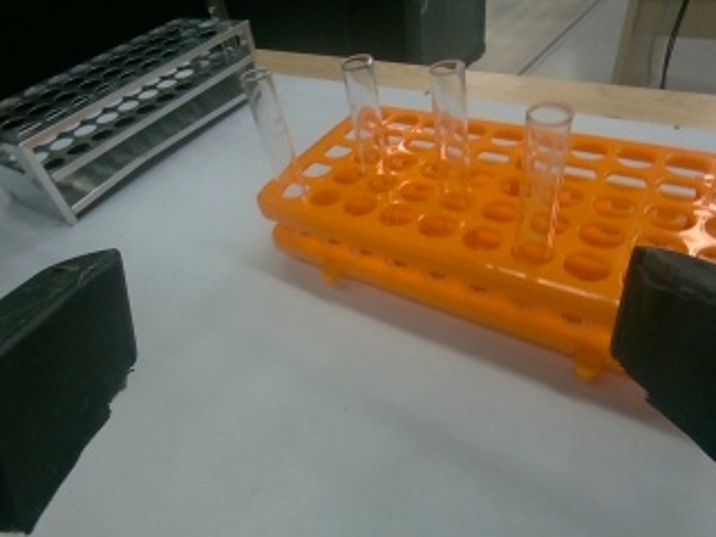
**Tell me how far into the scene the surface at (269, 457) sits, measured from the camera. In millimetres, please. Digits only.**
212

**How far would I have to move to get from the surface at (482, 124) to the surface at (649, 48) in a straight line? In millimetres, please. Digits only.**
1369

**Say the depth of the surface at (482, 124). In millimetres, please. Digits only.**
300

**Depth reading at the surface at (177, 466)? In millimetres, please. Digits only.**
214

**Let me check the distance from the surface at (486, 439) to the surface at (269, 457). In millimetres, please. Digits only.**
94

